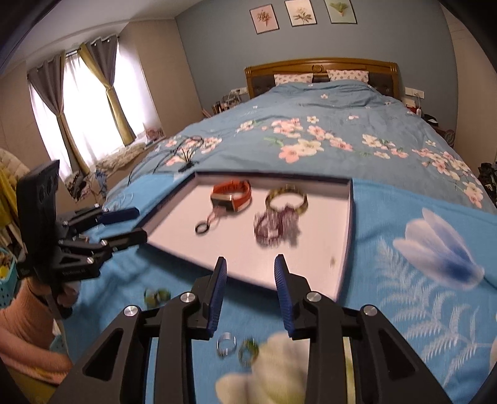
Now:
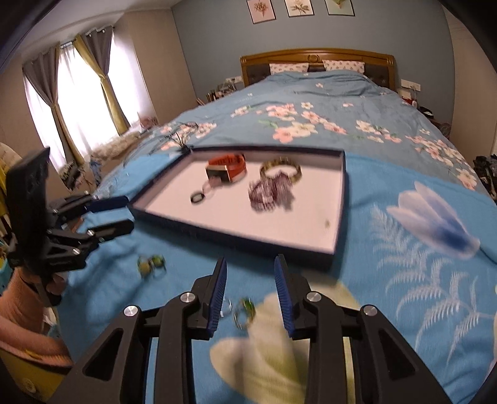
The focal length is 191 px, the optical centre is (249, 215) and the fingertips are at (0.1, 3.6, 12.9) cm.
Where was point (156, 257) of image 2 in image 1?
[162, 291]
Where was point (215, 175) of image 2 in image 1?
[220, 204]
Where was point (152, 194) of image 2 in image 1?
[156, 221]
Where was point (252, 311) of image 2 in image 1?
[255, 350]
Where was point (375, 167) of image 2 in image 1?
[383, 194]
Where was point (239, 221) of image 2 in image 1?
[244, 257]
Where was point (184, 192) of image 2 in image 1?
[188, 220]
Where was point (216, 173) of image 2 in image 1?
[220, 202]
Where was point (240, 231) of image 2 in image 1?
[244, 268]
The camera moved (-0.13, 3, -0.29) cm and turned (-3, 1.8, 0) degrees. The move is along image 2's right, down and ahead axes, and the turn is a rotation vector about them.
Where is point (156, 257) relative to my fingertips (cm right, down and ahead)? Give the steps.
In image 1: (162, 291)
Lens distortion: too large to triangulate
Depth: about 19.9 cm
Right of the camera: about -10.7 cm
Down from the camera: about 4.8 cm
From the fingertips = (right, down, depth) - fingertips = (-10.7, 4.8, 19.9) - (0.1, 3.6, 12.9) = (-10.8, 1.2, 7.0) cm
Is that point where the fingertips would close? no
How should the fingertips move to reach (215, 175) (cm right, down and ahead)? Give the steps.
In image 1: (220, 204)
Lens distortion: small
Corrected for the turn = (220, 204) rotated by (3, -1.8, 0) degrees = (214, 194)
Parallax in y = 194 - 175 = 19 px
Pixels from centre = 194 - 215 = -21 px
Depth = (focal length * move down - pixels from centre * move ahead) / parallax = (191 * 3 - (-21) * (-0.29)) / 19 = (573 - 6.09) / 19 = 566.91 / 19 = 29.8 cm
Right of the camera: about -5.4 cm
Down from the camera: about -6.4 cm
From the fingertips = (right, down, depth) - fingertips = (-5.4, -6.4, 29.8) - (0.1, 3.6, 12.9) = (-5.5, -10.0, 16.9) cm
Is that point where the fingertips would close? no
